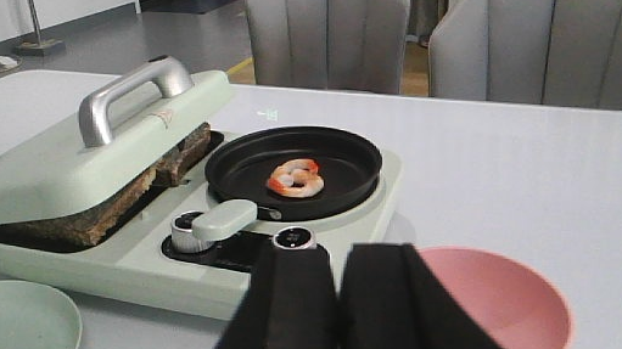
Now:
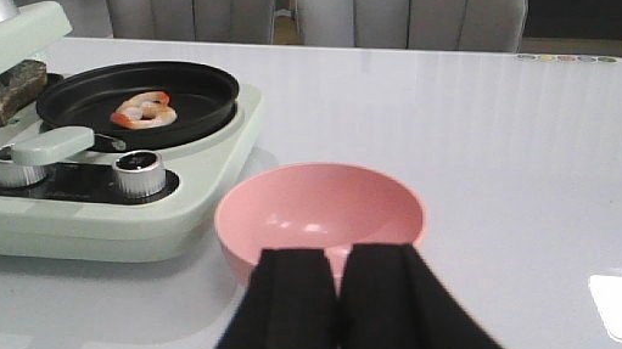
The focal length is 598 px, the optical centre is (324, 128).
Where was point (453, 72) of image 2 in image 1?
[596, 135]
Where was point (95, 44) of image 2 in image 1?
[245, 91]
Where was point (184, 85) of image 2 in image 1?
[330, 150]
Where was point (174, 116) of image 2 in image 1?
[321, 184]
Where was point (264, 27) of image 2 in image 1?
[395, 63]
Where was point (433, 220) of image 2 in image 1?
[575, 311]
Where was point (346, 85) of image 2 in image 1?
[481, 146]
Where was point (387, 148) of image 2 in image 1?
[525, 222]
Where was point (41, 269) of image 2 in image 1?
[206, 324]
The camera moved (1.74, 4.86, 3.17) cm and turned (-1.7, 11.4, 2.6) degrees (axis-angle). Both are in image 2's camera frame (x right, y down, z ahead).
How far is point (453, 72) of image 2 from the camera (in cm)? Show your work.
Same point in image 1: (596, 135)
Lens distortion: small
Without the rotation = (596, 135) rotated by (1.7, -11.4, -2.6) degrees = (462, 108)
Shift in y = 108 − 72 = 36 px
Pixels from centre = 108 − 128 = -20 px
Depth = (focal length × move down − pixels from centre × move ahead) ÷ shift = (598 × 4.86 − (-20) × 3.17) ÷ 36 = (2906.28 − (-63.4)) ÷ 36 = 2969.68 ÷ 36 = 82.5 cm
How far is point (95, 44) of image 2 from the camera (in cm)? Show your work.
Same point in image 1: (245, 91)
Lens distortion: small
Without the rotation = (245, 91) rotated by (1.7, -11.4, -2.6) degrees = (117, 77)
Shift in y = 77 − 44 = 33 px
Pixels from centre = 77 − 128 = -51 px
Depth = (focal length × move down − pixels from centre × move ahead) ÷ shift = (598 × 4.86 − (-51) × 3.17) ÷ 33 = (2906.28 − (-161.67)) ÷ 33 = 3067.95 ÷ 33 = 93.0 cm
